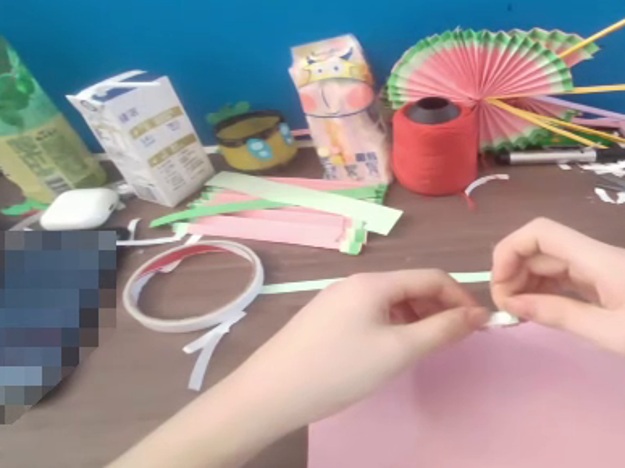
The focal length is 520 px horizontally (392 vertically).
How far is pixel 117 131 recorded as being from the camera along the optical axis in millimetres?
384

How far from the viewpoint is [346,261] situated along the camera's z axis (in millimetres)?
376

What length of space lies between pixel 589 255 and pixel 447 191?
201mm

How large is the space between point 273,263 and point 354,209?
77mm

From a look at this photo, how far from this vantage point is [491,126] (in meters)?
0.410

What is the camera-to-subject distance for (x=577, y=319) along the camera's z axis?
0.216 meters

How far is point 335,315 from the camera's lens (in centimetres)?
22.9

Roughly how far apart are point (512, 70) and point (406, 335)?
0.879 feet

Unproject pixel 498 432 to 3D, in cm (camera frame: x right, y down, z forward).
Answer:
(9.2, 12.8, 26.2)

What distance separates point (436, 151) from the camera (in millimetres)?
368

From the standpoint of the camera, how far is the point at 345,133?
42.6 cm

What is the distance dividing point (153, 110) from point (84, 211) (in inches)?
4.83

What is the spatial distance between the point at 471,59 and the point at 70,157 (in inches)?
13.19

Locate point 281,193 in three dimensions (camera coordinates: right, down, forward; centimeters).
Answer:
(-2.2, -4.4, 42.2)

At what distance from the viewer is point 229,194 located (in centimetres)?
43.6

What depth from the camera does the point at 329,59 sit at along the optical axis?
1.324 feet

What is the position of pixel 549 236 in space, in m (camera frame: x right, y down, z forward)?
(0.104, 0.003, 0.216)
